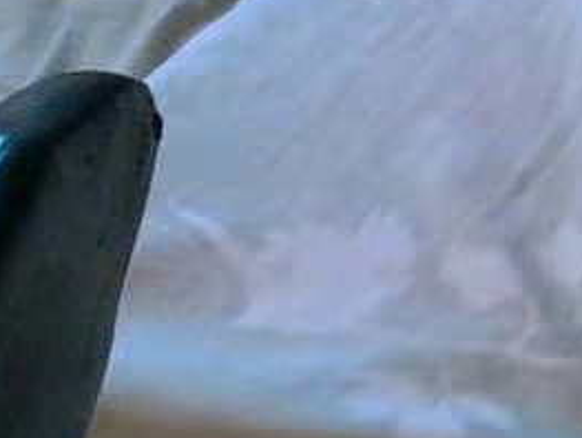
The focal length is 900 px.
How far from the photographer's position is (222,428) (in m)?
0.27

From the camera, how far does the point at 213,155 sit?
363 millimetres

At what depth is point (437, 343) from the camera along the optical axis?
0.27 m

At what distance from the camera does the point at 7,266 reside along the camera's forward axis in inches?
2.79

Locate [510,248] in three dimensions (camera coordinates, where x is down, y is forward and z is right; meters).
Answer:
(0.010, 0.286, 0.070)

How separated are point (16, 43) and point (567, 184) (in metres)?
0.45

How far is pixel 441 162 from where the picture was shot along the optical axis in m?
0.32

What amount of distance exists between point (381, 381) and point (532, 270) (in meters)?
0.06

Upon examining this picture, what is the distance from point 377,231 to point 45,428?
0.768ft

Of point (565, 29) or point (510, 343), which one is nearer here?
point (510, 343)

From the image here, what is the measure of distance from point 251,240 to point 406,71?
0.322ft

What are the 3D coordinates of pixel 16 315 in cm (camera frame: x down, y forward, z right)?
(0.7, 7.3, -2.0)

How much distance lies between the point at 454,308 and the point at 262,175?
102mm

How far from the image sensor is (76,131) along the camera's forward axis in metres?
0.08

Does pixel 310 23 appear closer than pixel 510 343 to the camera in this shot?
No

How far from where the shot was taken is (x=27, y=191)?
0.244 ft

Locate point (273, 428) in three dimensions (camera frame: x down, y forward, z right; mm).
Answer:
(58, 266, -4)

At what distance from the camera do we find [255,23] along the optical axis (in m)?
0.42

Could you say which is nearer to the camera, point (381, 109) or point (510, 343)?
point (510, 343)

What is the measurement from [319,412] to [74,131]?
0.19 m

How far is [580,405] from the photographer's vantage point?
242 millimetres
